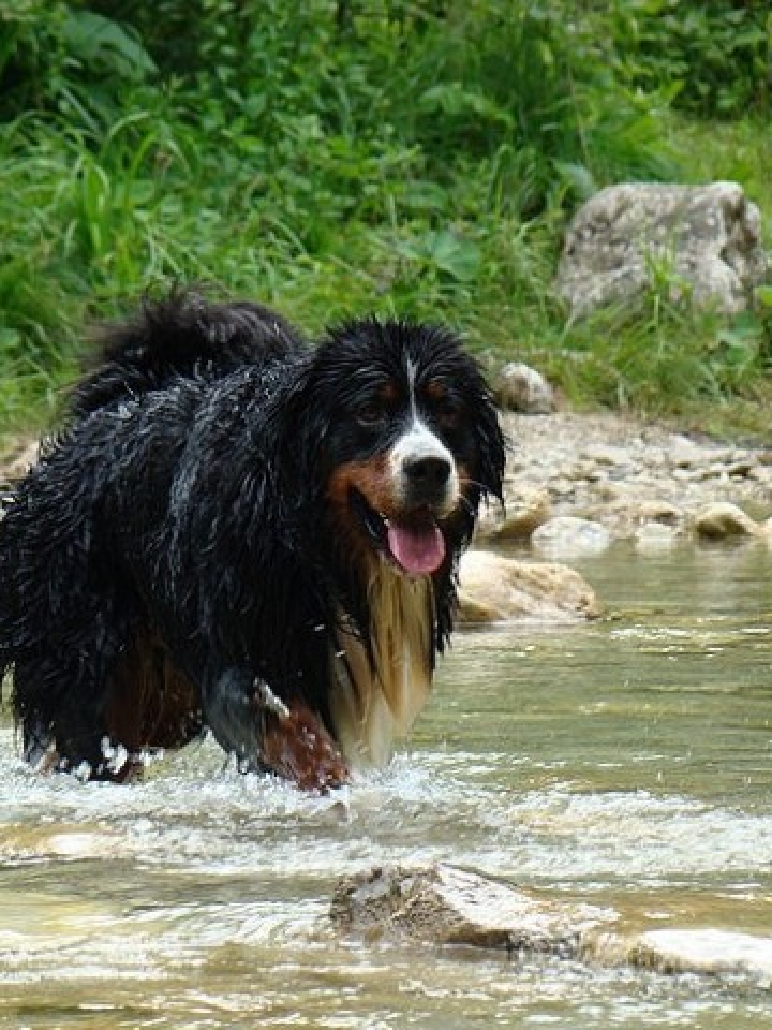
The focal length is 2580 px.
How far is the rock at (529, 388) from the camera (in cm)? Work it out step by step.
Opposite edges: (495, 388), (553, 388)
Actual span ≈ 29.4 cm
Apparent span = 553 − 495 = 58 px
Distance = focal length × actual span ÷ apparent span = 2580 × 29.4 ÷ 58 = 1307.8 cm
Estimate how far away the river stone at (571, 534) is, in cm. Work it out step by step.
Opposite edges: (530, 539), (613, 539)
Actual span ≈ 34.4 cm
Apparent span = 613 − 530 = 83 px
Distance = focal length × actual span ÷ apparent span = 2580 × 34.4 ÷ 83 = 1069.3 cm
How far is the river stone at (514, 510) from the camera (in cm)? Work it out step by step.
Opposite edges: (481, 514), (550, 514)
Actual span ≈ 28.8 cm
Apparent span = 550 − 481 = 69 px
Distance = focal length × actual span ÷ apparent span = 2580 × 28.8 ÷ 69 = 1076.9 cm
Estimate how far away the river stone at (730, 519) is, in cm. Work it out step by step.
Opposite edges: (693, 532), (760, 524)
Actual span ≈ 27.3 cm
Apparent span = √((760 − 693)² + (532 − 524)²) = 67 px
Distance = focal length × actual span ÷ apparent span = 2580 × 27.3 ÷ 67 = 1051.3 cm
